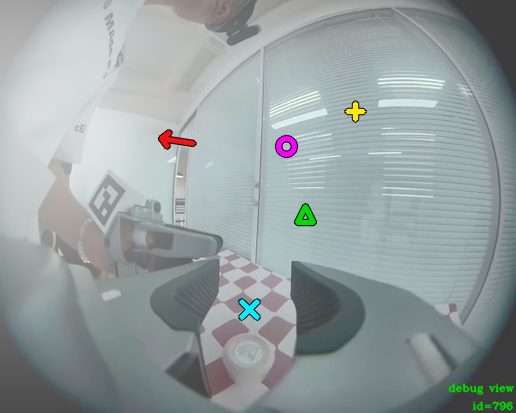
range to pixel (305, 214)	480 mm
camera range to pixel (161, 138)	1840 mm
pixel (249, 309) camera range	312 mm
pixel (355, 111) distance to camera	331 mm
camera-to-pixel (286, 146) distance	539 mm
